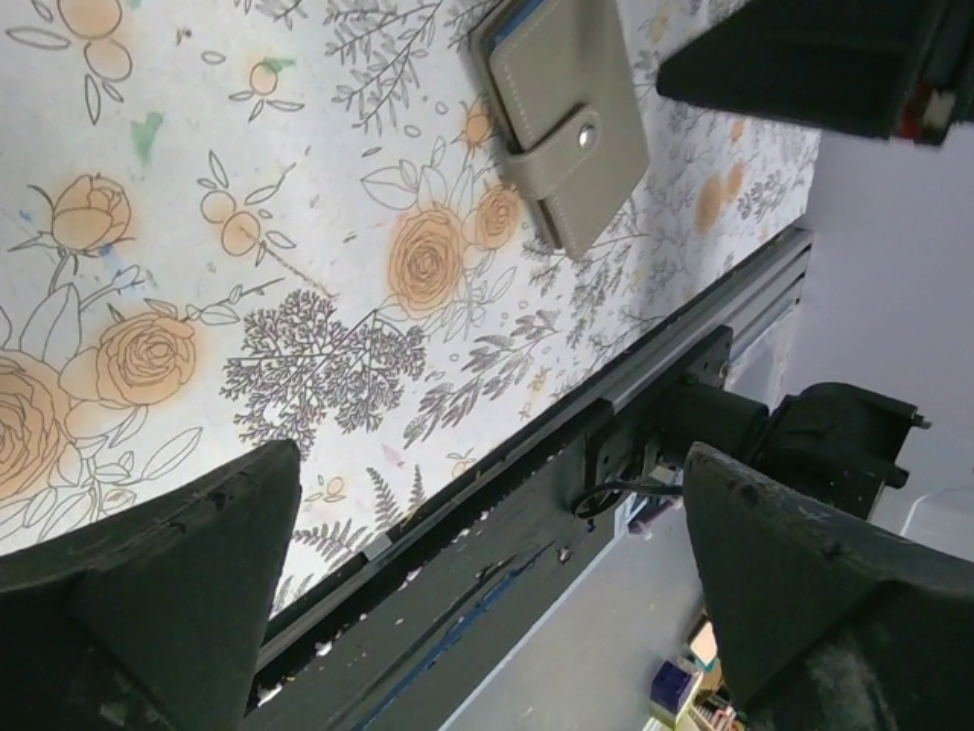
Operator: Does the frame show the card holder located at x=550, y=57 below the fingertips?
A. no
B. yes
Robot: A. no
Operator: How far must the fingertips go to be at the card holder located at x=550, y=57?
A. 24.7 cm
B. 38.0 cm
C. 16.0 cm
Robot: C. 16.0 cm
